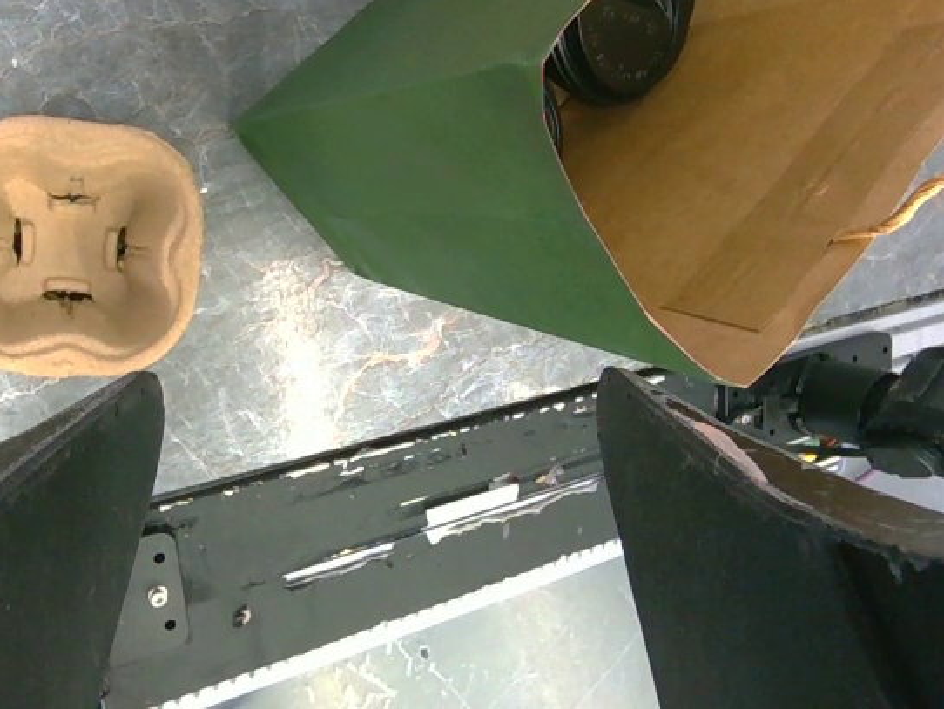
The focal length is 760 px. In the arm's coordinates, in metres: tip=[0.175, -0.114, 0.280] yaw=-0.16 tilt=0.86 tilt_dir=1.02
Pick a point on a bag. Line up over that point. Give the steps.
Bag: pixel (654, 248)
Where the gripper would land: (197, 295)
Error right in the image: about 0.148 m
Error up in the image: about 0.021 m
Image right, in the arm's axes = (cos(yaw), sin(yaw)) = (cos(-0.16), sin(-0.16)) = (0.987, -0.159)
Image up, in the arm's axes = (-sin(yaw), cos(yaw)) = (0.159, 0.987)
Move = error right * image right + error up * image up = 0.148 * (0.987, -0.159) + 0.021 * (0.159, 0.987) = (0.149, -0.003) m
New position = tip + move = (0.175, -0.114) + (0.149, -0.003) = (0.324, -0.117) m
Distance to move = sqrt(0.149^2 + (-0.003)^2) = 0.149 m
Lined up before moving (within 0.02 m)? 0.149 >= 0.02, so no
